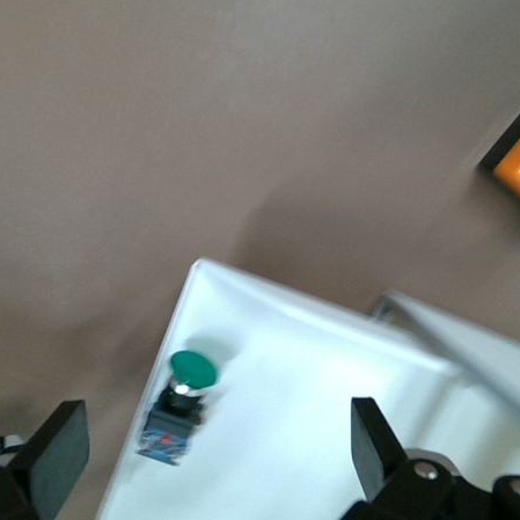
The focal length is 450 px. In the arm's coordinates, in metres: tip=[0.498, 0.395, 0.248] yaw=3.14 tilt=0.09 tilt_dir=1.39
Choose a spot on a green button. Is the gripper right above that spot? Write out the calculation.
Green button: pixel (192, 368)
Spot straight below the gripper: (237, 252)
Offset right in the image ≈ -0.033 m
Offset up in the image ≈ -0.070 m
Image right, in the arm's axes = (cos(yaw), sin(yaw)) = (cos(3.14), sin(3.14)) = (-1.000, 0.002)
Image up, in the arm's axes = (-sin(yaw), cos(yaw)) = (-0.002, -1.000)
Move = offset right · image right + offset up · image up = -0.033 · (-1.000, 0.002) + (-0.070) · (-0.002, -1.000) = (0.033, 0.070) m
New position = tip + move = (0.498, 0.395) + (0.033, 0.070) = (0.531, 0.465) m
Length of the move = √(0.033² + 0.070²) = 0.077 m
Lined up (within 0.02 m)? 0.077 ≥ 0.02, so no
